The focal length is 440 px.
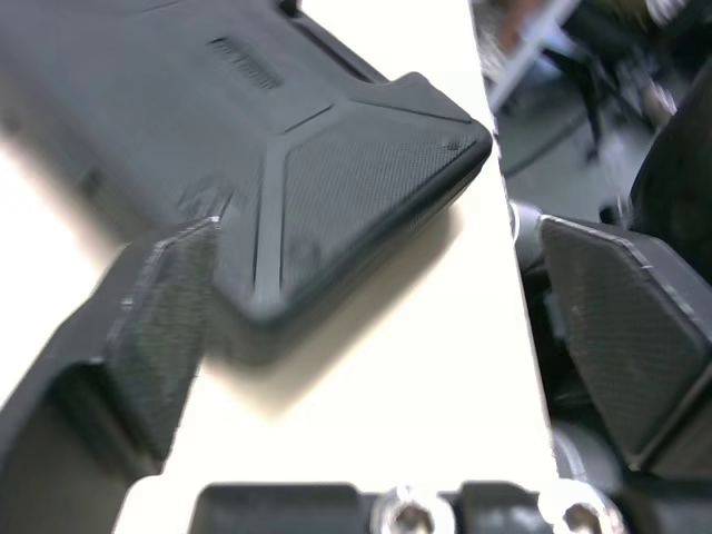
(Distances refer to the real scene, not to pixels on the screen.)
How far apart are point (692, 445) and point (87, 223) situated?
23.2 cm

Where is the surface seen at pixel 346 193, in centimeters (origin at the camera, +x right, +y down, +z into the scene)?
(-0.5, -3.4, 20.3)

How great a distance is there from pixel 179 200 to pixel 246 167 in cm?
3.4

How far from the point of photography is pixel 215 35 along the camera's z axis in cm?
24.1

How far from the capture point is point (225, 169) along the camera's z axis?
0.624 ft

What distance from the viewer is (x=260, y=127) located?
8.35 inches

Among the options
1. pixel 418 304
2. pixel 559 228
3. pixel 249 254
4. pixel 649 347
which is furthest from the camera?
pixel 418 304

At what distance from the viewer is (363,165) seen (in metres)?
0.217

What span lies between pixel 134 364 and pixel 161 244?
2.2cm

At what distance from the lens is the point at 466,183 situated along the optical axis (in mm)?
252

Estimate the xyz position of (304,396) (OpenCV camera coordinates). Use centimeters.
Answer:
(-2.3, 5.8, 19.2)

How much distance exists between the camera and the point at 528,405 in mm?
221

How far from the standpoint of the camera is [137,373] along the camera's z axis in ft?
0.203

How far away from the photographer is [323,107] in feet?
0.773

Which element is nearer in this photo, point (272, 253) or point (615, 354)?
point (615, 354)

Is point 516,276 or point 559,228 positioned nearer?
point 559,228

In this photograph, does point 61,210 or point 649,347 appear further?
point 61,210

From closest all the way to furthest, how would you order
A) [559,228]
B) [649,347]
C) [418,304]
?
1. [649,347]
2. [559,228]
3. [418,304]

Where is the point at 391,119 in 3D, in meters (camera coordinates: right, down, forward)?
(0.019, -0.082, 0.245)

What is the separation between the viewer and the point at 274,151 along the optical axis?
20.5 cm

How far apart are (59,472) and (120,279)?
2.7 centimetres

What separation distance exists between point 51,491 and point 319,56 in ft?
0.859

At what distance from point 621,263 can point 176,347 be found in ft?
0.250
